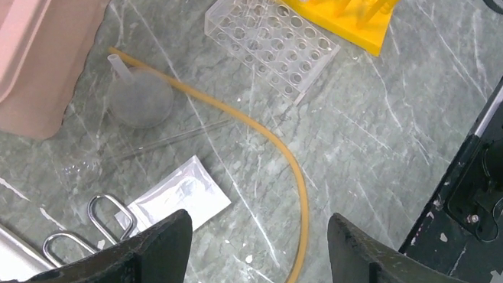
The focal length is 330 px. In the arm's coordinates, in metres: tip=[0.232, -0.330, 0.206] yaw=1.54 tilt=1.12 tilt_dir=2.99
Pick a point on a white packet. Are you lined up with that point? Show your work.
White packet: pixel (189, 191)
Where the gripper would land if lowered straight down: (220, 236)
Error right in the picture ≈ -0.033 m
Error up in the picture ≈ 0.042 m
Picture right, in the arm's axes = (cos(yaw), sin(yaw)) = (cos(1.54), sin(1.54)) = (0.031, 1.000)
Picture up, in the arm's axes = (-sin(yaw), cos(yaw)) = (-1.000, 0.031)
Move = error right · picture right + error up · picture up = -0.033 · (0.031, 1.000) + 0.042 · (-1.000, 0.031) = (-0.043, -0.032) m
Goal = tip + move = (0.232, -0.330) + (-0.043, -0.032) = (0.189, -0.362) m
Distance to move = √((-0.043)² + (-0.032)²) = 0.054 m
Lined up (within 0.02 m)? 0.054 ≥ 0.02, so no
